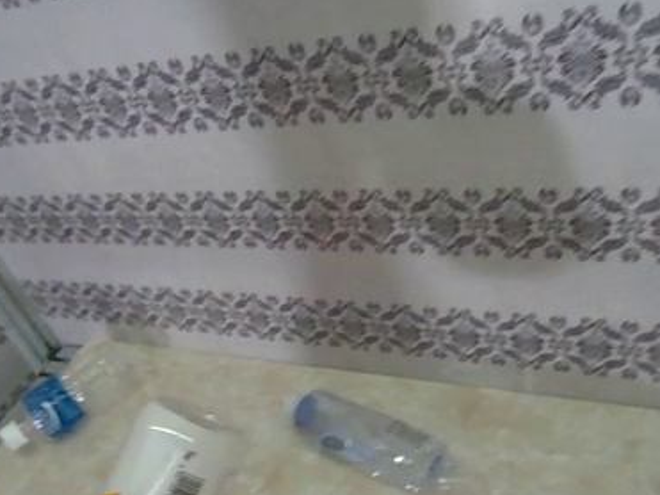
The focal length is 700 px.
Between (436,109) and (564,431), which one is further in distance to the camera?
(564,431)

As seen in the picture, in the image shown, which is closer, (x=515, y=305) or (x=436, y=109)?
(x=436, y=109)

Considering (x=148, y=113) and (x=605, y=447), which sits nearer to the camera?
(x=605, y=447)

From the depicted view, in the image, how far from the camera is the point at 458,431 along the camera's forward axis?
673mm

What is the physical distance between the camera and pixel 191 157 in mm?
674

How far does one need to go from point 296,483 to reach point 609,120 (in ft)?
1.416

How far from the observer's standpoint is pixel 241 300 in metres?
0.782

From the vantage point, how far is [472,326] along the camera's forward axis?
2.190 ft

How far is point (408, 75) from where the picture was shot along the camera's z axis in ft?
1.752

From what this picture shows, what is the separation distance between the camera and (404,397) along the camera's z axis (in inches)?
28.64

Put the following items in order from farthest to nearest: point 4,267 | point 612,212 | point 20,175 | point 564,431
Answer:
point 4,267
point 20,175
point 564,431
point 612,212

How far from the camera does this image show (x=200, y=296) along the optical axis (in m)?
0.807

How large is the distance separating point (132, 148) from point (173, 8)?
0.167 meters

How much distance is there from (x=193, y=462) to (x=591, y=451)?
40.6cm

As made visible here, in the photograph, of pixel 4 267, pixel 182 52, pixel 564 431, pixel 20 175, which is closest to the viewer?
pixel 182 52

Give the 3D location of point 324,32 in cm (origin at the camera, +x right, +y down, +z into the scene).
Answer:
(-0.4, -15.9, 53.9)

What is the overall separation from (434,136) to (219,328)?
0.394 m

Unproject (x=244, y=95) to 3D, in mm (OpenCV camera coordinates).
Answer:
(-72, -128, 605)

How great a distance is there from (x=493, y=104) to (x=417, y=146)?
73 millimetres

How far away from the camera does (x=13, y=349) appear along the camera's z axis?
974mm

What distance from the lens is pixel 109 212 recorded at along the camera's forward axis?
0.776 metres

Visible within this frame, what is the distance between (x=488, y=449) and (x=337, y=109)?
1.119ft

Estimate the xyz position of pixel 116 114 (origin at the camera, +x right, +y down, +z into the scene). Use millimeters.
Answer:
(-204, -125, 676)
